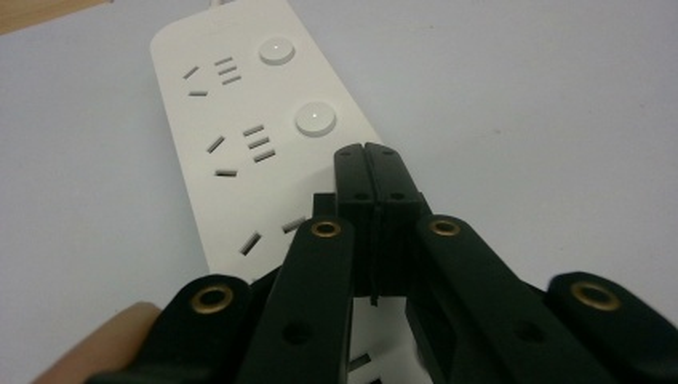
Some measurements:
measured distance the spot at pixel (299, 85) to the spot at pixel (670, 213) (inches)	6.0
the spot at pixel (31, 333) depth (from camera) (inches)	5.1
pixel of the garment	not in this picture
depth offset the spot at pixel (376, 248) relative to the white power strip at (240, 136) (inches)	-1.8
